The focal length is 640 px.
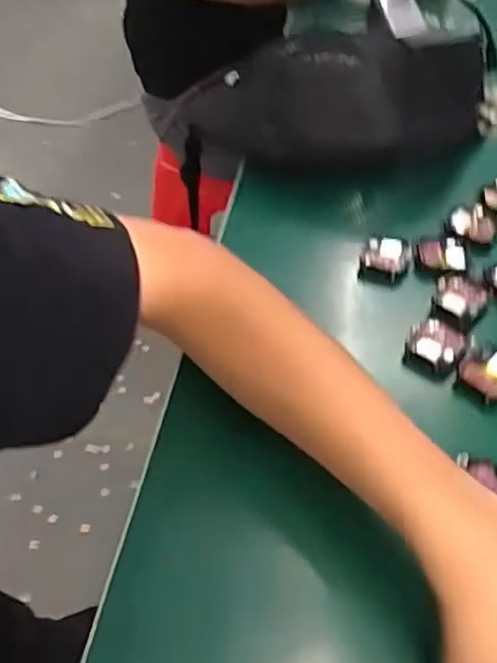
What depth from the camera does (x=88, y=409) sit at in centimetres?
36.3

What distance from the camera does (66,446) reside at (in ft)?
4.198

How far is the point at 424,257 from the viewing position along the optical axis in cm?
52.1

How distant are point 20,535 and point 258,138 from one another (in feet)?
2.820

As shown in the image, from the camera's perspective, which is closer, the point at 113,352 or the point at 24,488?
the point at 113,352

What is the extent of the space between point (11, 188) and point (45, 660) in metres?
0.353

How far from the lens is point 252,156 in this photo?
618mm

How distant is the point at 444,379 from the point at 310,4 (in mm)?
680

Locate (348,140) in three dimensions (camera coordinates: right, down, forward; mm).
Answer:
(88, -165, 569)

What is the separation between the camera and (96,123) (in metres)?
2.233

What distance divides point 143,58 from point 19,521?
2.788ft

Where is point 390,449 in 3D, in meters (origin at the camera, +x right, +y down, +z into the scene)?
(0.069, 0.057, 0.300)

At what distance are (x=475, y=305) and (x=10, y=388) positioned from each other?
0.335 meters

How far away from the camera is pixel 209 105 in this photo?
26.68 inches

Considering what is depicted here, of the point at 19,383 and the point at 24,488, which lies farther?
the point at 24,488

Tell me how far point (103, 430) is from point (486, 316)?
979 mm

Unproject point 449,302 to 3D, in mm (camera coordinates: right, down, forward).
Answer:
(154, -22, 484)

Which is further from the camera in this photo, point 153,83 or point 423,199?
point 153,83

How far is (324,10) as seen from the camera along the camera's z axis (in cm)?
92.0

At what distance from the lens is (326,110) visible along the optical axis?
0.589 m

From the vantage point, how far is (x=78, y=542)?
3.717 ft

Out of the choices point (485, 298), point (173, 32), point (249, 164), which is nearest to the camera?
point (485, 298)

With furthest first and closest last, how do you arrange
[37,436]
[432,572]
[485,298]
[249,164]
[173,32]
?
[173,32], [249,164], [485,298], [37,436], [432,572]
